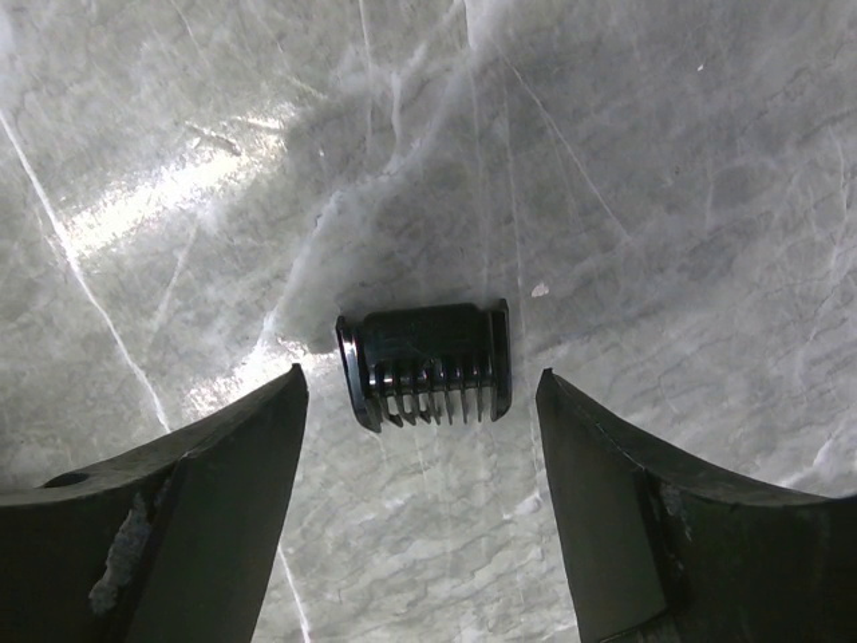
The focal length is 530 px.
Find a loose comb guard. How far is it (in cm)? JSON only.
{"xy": [426, 354], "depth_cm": 15.2}
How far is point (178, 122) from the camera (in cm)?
13.1
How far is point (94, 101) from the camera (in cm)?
12.9
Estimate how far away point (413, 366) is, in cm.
15.4
